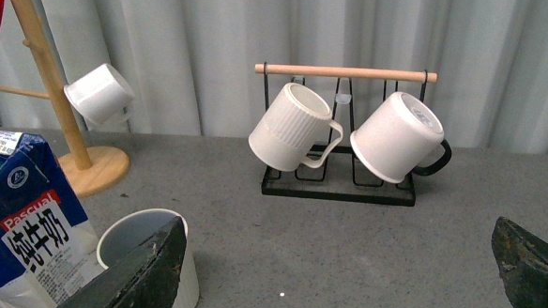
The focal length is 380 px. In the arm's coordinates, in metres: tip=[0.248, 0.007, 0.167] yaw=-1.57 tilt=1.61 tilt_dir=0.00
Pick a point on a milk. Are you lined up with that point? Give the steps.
Milk: at (38, 237)
Going straight down, the gripper lands: below the image
Error right in the image ≈ -0.216 m
Error up in the image ≈ 0.142 m
Image right, in the arm's axes = (cos(yaw), sin(yaw)) = (cos(-1.57), sin(-1.57)) = (0.001, -1.000)
Image up, in the arm's axes = (-sin(yaw), cos(yaw)) = (1.000, 0.001)
Move = error right × image right + error up × image up = -0.216 × (0.001, -1.000) + 0.142 × (1.000, 0.001) = (0.142, 0.216) m
New position = tip + move = (0.248, 0.007) + (0.142, 0.216) = (0.390, 0.223) m
Length of the move = √(0.142² + 0.216²) = 0.258 m
Lined up (within 0.02 m)? 0.258 ≥ 0.02, so no
